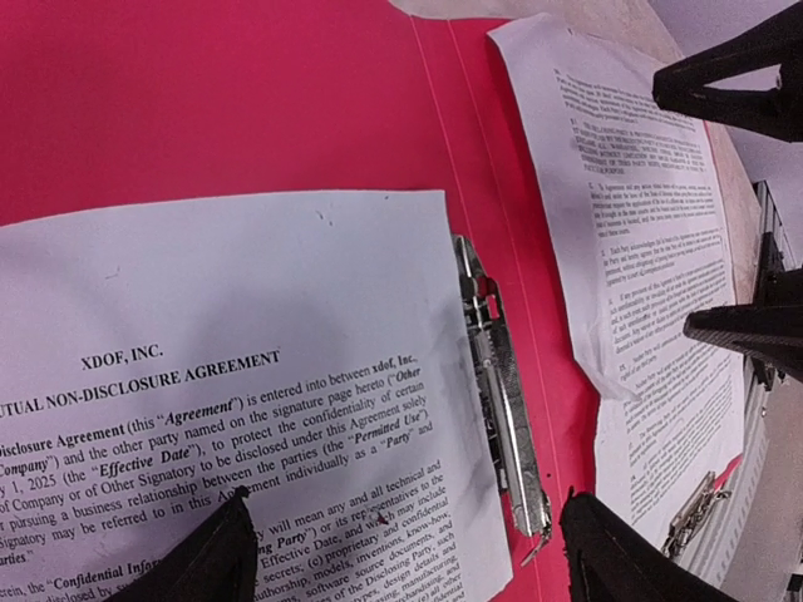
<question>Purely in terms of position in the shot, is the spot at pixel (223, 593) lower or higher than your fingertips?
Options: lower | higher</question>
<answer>lower</answer>
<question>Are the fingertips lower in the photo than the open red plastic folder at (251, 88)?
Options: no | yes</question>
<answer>yes</answer>
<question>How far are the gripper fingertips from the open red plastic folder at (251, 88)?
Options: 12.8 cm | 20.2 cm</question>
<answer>12.8 cm</answer>
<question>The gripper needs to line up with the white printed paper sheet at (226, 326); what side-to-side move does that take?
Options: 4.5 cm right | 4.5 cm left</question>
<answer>4.5 cm left</answer>
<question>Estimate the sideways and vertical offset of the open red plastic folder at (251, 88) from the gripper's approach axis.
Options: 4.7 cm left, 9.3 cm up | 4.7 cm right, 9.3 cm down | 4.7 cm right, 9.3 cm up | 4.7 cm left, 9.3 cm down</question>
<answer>4.7 cm left, 9.3 cm up</answer>
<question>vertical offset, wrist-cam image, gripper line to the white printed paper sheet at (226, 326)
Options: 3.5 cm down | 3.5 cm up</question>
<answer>3.5 cm up</answer>
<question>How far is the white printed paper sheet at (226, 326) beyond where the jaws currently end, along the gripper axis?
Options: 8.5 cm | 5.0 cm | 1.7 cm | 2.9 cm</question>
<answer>2.9 cm</answer>
